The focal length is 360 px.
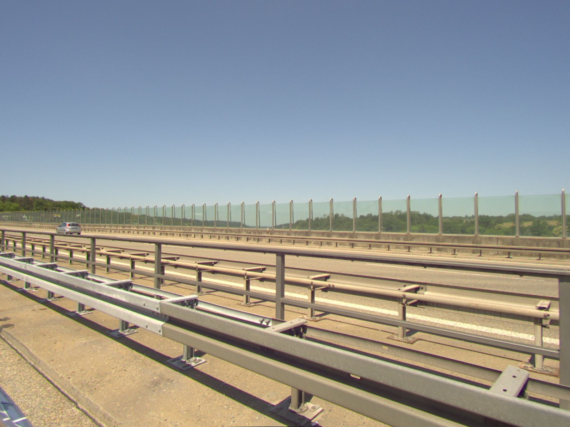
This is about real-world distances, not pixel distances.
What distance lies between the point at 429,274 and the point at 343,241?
1335 centimetres

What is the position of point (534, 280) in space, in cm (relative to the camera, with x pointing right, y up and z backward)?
(747, -196, -1095)

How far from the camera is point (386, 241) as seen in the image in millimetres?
23254

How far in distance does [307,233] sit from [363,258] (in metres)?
11.4

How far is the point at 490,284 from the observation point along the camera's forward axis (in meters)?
10.0

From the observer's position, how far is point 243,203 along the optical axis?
33848 millimetres

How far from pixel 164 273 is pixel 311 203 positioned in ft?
63.4

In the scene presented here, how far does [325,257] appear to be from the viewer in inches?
698

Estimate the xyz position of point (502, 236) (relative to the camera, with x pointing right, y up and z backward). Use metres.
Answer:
(12.19, -1.25, -20.41)

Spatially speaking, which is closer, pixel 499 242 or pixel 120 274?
pixel 120 274

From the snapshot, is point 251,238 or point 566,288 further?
point 251,238

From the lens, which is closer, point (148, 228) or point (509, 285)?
point (509, 285)

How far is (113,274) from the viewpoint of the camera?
9066 millimetres

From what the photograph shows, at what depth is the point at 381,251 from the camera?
2289cm

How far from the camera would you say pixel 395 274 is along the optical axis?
11.7 metres

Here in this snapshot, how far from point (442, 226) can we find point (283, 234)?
1268cm

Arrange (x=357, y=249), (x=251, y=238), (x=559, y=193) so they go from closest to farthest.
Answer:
(x=559, y=193) → (x=357, y=249) → (x=251, y=238)

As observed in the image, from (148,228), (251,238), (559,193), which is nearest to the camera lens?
(559,193)

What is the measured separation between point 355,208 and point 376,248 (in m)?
3.19

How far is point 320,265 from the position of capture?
1380 cm

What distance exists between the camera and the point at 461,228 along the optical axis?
21.9 meters

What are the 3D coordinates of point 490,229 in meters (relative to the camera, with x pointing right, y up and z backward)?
(11.74, -0.88, -20.81)

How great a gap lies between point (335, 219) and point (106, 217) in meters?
40.0
